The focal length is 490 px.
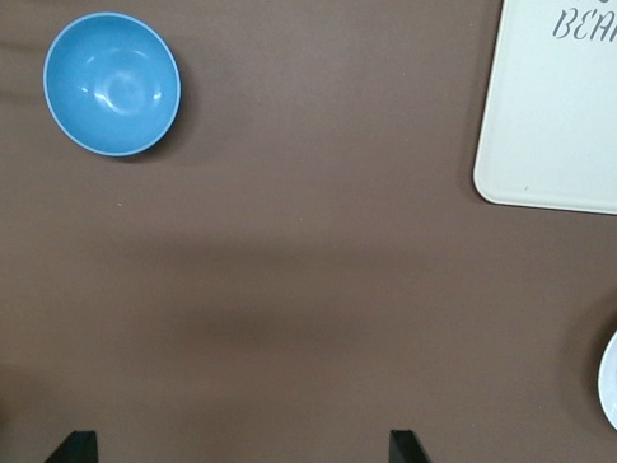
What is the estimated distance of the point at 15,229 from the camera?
1.810 ft

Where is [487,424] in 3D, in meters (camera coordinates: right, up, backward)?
(0.229, -0.247, -0.633)

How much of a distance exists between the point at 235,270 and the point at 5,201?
27.7 centimetres

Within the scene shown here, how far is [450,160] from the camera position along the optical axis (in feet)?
1.862

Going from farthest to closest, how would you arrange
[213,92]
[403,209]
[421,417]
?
[421,417]
[403,209]
[213,92]

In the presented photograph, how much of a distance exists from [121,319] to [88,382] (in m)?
0.096

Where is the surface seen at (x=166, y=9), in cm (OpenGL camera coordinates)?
(-15.1, 23.4, -51.9)

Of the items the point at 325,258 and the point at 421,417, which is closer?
the point at 325,258

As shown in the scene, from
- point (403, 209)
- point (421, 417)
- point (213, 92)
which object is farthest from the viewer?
point (421, 417)

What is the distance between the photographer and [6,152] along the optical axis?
535mm

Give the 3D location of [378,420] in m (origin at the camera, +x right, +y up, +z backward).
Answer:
(0.089, -0.241, -0.624)

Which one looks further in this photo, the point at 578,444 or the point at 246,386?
the point at 578,444

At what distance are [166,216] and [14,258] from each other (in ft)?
0.623

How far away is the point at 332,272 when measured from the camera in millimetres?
584

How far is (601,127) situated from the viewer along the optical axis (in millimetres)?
569

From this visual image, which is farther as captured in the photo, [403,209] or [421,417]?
[421,417]

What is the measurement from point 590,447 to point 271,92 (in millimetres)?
603

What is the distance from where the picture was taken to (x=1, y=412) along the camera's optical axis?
1.946 ft

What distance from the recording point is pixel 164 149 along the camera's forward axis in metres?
0.545

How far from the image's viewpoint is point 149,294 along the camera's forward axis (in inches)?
22.66

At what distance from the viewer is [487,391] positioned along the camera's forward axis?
624 millimetres

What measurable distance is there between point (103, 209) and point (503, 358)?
51.4cm

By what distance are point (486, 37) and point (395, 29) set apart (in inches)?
3.87
